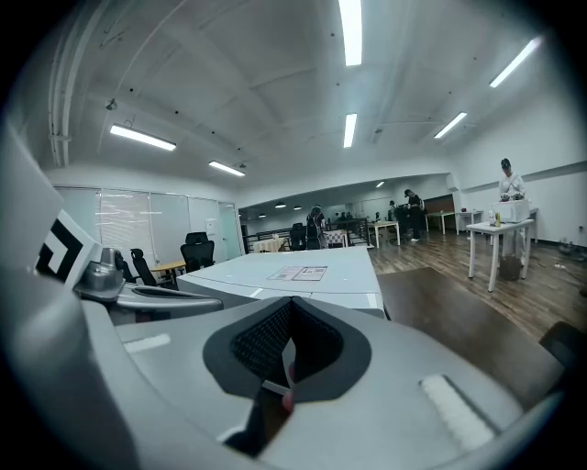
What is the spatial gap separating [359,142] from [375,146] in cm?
57.1

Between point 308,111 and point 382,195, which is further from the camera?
point 382,195

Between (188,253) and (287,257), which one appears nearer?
(287,257)

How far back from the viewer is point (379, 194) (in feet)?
15.824

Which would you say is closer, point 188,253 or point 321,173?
point 188,253

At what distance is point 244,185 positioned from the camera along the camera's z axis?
5229 millimetres

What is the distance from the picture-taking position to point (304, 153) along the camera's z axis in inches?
173.68

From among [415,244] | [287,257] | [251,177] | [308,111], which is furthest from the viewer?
[251,177]

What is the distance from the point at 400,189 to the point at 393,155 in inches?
59.15

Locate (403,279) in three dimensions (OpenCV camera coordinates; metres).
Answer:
(0.544, 0.244, 0.569)

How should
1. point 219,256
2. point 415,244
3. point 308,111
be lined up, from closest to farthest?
1. point 308,111
2. point 415,244
3. point 219,256

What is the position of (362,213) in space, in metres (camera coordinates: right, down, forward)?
(2.688, -0.680, 5.102)

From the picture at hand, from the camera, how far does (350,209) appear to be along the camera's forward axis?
5232 mm

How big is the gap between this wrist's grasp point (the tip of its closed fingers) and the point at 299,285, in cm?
9.7

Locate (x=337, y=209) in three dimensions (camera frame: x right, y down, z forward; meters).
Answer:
(1.725, -0.847, 5.418)

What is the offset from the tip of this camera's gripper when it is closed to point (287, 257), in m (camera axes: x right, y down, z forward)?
(-0.013, 0.027, 0.302)

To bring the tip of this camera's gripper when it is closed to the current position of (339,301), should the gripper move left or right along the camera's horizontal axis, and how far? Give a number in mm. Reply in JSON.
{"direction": "right", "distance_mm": 57}

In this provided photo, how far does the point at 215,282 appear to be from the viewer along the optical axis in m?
0.247

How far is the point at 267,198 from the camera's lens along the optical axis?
5.022 metres

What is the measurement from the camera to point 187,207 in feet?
10.910

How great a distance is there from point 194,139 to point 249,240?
4.391 m

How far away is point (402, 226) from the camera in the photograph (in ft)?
13.732

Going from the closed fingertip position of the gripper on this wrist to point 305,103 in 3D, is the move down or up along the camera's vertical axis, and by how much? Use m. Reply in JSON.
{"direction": "up", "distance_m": 2.878}

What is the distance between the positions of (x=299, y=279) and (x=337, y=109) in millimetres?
3928

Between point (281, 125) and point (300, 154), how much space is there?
145.2 cm

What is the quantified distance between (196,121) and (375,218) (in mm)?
6403

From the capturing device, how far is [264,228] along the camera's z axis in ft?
21.286
